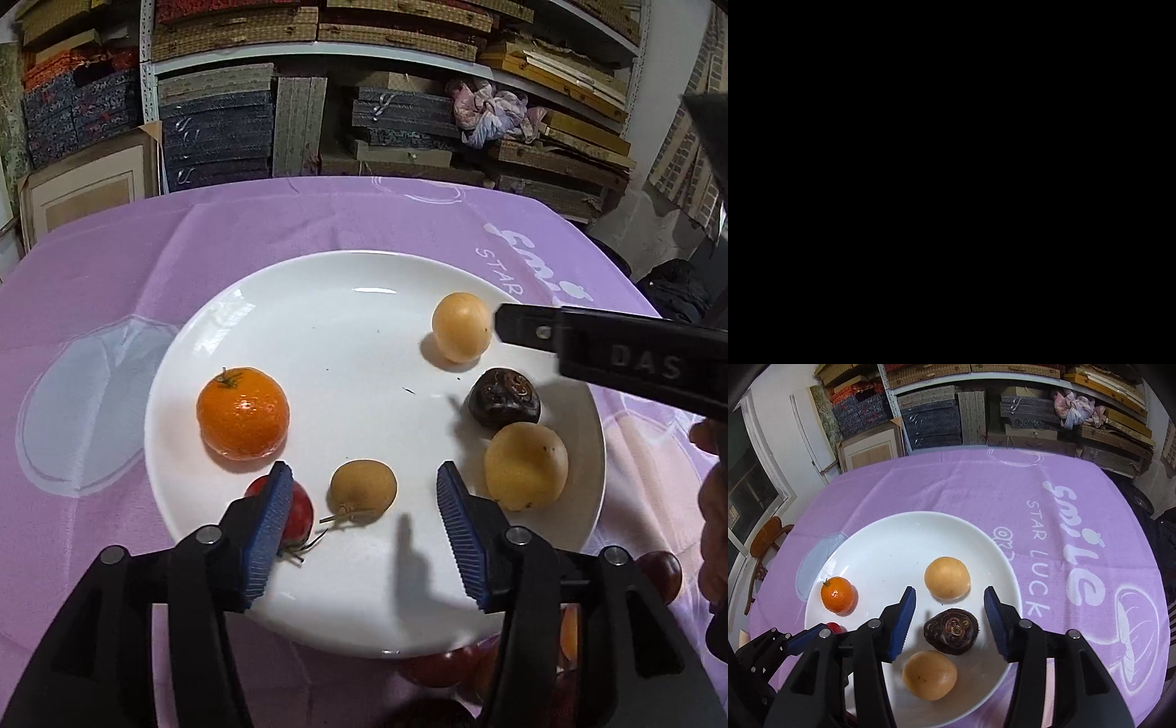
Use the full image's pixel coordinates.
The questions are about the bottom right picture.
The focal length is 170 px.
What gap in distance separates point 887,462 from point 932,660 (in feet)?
1.826

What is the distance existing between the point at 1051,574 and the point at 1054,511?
0.379ft

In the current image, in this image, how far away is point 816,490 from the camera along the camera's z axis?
3.388 ft

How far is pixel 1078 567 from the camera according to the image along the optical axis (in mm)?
172

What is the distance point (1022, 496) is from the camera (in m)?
0.268

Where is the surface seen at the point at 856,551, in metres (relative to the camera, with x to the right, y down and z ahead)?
(-0.133, 0.005, 0.225)

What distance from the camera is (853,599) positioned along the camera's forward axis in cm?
18.2

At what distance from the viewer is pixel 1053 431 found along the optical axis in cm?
73.6

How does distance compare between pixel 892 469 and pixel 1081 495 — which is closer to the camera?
pixel 1081 495

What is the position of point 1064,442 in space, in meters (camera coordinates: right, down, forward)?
(0.728, -0.670, 0.756)

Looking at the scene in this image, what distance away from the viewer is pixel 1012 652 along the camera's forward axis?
5.9cm

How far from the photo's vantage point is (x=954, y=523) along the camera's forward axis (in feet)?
0.667

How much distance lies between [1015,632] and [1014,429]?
113.4cm

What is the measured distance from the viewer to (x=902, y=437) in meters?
0.968

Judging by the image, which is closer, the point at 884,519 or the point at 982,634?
the point at 982,634

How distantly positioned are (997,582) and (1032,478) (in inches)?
9.95

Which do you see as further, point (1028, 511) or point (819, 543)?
point (819, 543)
